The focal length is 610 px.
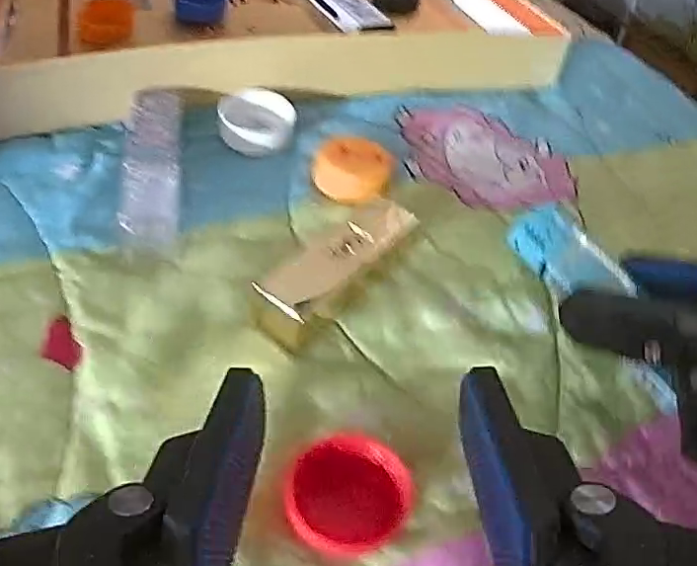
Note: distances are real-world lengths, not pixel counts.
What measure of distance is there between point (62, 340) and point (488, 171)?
180 mm

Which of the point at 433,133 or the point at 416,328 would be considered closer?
the point at 416,328

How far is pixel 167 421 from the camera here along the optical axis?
15.2cm

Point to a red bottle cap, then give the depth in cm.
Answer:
(348, 490), 14.4 cm

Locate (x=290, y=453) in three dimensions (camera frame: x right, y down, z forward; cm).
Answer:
(-1.5, 4.4, 15.2)

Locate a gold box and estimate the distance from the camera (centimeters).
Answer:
[339,268], 17.9 centimeters

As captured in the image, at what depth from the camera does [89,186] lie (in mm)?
206

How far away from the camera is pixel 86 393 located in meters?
0.15

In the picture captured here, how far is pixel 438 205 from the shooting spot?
0.751ft

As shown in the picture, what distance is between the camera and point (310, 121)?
255 millimetres

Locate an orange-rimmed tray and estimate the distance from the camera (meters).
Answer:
(274, 62), 0.243 meters

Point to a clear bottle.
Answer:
[151,169]

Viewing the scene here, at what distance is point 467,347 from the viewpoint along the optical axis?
184 millimetres

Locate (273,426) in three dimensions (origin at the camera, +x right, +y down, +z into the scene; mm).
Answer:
(-20, 38, 157)

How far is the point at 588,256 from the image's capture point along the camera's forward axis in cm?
18.2

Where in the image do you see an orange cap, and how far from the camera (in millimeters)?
(352, 169), 219 millimeters

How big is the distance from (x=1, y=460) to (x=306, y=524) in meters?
0.08

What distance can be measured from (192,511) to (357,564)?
7.1 cm

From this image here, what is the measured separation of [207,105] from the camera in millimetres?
245

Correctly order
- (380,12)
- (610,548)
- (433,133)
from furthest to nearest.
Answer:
(380,12)
(433,133)
(610,548)

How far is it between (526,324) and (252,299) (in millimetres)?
89

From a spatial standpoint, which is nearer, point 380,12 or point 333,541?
point 333,541
